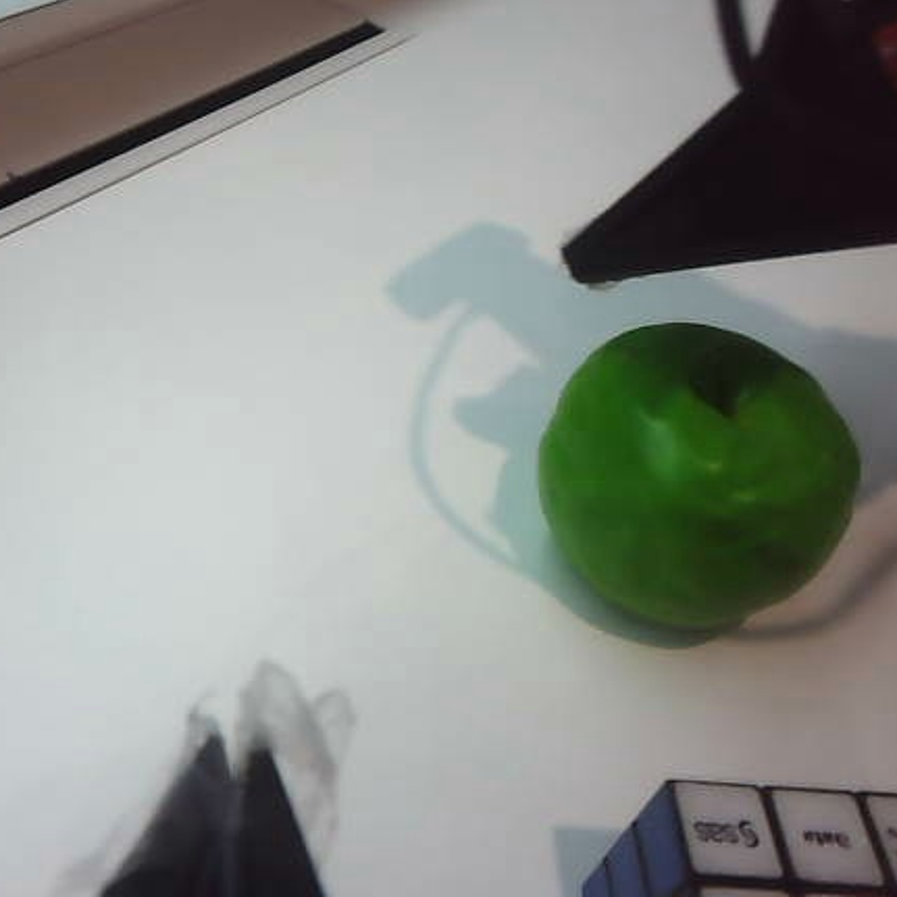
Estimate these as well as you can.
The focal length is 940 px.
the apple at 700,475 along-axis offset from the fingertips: 12.5 cm
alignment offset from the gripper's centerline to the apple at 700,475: 9.8 cm to the right / 4.6 cm down
